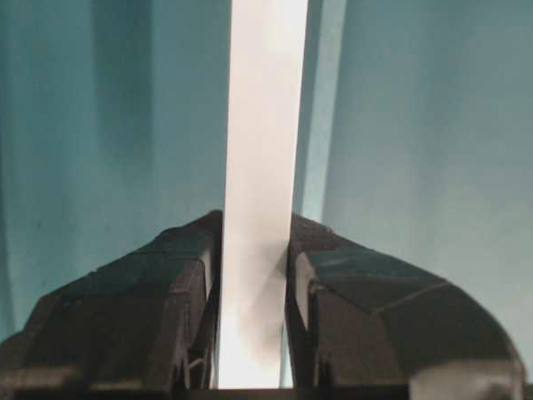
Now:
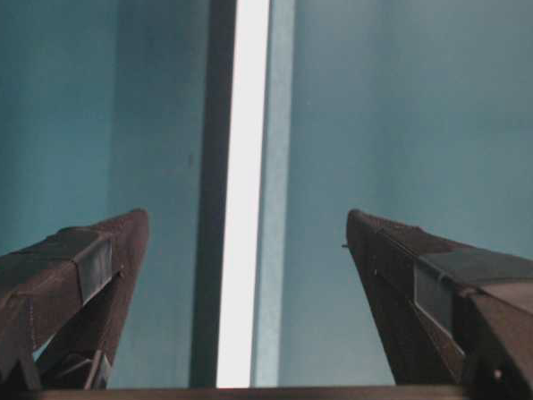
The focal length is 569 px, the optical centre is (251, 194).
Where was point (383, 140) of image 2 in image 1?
[441, 37]
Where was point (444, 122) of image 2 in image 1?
[508, 20]
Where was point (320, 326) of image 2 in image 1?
[359, 214]
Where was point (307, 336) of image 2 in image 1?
[346, 222]
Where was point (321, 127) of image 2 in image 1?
[378, 22]
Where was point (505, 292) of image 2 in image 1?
on the gripper
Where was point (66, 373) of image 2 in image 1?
on the gripper
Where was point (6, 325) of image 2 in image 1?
on the gripper
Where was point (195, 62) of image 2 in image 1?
out of view
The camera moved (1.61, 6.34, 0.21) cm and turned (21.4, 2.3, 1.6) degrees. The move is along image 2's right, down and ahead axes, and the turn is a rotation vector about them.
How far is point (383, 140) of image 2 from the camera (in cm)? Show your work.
Match in image 1: (441, 37)
Lens distortion: small
Corrected for the turn = (441, 37) rotated by (-21.4, -2.3, -1.6) degrees = (409, 249)
Shift in y = 249 - 140 = 109 px
Pixels from centre = 249 - 194 = 55 px
Depth = (focal length * move down - pixels from centre * move ahead) / shift = (569 * 6.34 - 55 * 0.21) / 109 = (3607.46 - 11.55) / 109 = 3595.91 / 109 = 33.0 cm
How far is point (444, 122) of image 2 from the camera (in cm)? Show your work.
Match in image 1: (508, 20)
Lens distortion: small
Corrected for the turn = (508, 20) rotated by (-21.4, -2.3, -1.6) degrees = (469, 232)
Shift in y = 232 - 122 = 110 px
Pixels from centre = 232 - 194 = 38 px
Depth = (focal length * move down - pixels from centre * move ahead) / shift = (569 * 6.34 - 38 * 0.21) / 110 = (3607.46 - 7.98) / 110 = 3599.48 / 110 = 32.7 cm
